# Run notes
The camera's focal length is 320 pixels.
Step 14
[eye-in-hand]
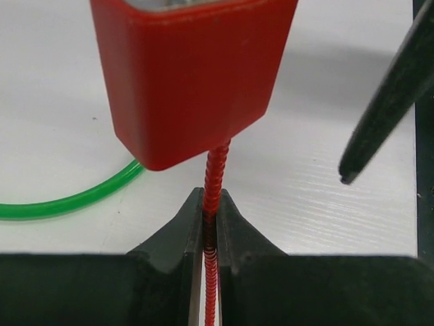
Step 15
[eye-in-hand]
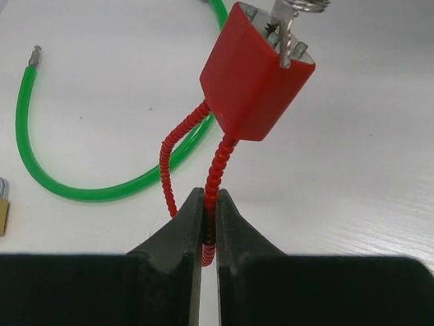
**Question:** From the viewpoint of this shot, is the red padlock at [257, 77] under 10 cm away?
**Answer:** Yes.

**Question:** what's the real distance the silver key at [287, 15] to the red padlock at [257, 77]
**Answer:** Roughly 1.9 cm.

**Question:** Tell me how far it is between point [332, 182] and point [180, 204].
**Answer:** Roughly 12.4 cm.

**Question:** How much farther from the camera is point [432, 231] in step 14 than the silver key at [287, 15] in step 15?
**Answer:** 18.5 cm.

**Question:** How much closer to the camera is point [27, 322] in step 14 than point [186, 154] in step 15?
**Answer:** 25.1 cm.

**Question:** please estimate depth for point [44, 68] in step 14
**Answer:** Roughly 32.4 cm.

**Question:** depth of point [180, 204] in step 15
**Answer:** Roughly 27.3 cm.

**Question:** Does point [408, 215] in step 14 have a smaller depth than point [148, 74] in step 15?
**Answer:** Yes.

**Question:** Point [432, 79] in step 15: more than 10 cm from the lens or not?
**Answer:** Yes.

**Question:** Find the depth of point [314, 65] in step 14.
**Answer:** Roughly 32.1 cm.

